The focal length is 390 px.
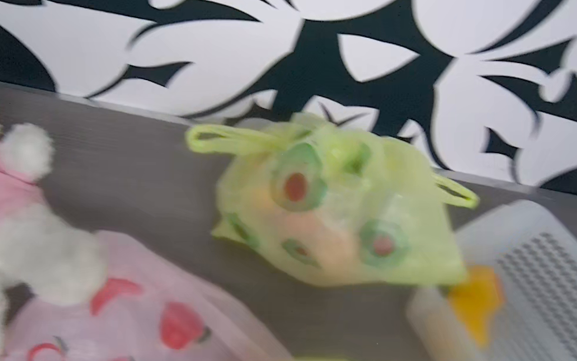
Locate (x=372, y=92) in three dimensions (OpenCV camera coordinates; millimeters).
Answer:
(122, -121, 653)

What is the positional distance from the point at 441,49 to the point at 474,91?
10.3 cm

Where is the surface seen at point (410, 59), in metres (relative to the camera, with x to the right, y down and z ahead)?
(0.165, -0.156, 0.617)

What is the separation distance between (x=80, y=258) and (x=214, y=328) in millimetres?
160

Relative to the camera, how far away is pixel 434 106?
0.689m

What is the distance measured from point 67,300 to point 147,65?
353 mm

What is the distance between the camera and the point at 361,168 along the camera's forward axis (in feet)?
1.341

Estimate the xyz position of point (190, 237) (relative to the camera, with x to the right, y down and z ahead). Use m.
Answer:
(-0.129, 0.070, 0.504)

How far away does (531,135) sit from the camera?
2.479ft

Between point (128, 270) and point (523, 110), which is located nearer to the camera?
point (128, 270)

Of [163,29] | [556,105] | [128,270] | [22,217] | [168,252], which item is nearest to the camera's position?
[22,217]

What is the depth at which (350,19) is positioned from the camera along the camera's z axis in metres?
0.560

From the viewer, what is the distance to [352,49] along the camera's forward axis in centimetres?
59.3

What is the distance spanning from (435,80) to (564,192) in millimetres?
430

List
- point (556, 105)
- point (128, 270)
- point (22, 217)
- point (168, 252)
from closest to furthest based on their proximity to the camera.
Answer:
point (22, 217), point (128, 270), point (168, 252), point (556, 105)

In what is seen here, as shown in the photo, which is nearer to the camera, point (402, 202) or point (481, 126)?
point (402, 202)

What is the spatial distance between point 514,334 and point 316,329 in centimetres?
30.3

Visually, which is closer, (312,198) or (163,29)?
(312,198)

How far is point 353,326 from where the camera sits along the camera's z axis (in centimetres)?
51.8

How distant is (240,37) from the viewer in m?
0.552

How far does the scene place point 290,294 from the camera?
511 millimetres

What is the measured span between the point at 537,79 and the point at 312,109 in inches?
12.77

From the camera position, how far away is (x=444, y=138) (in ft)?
2.431
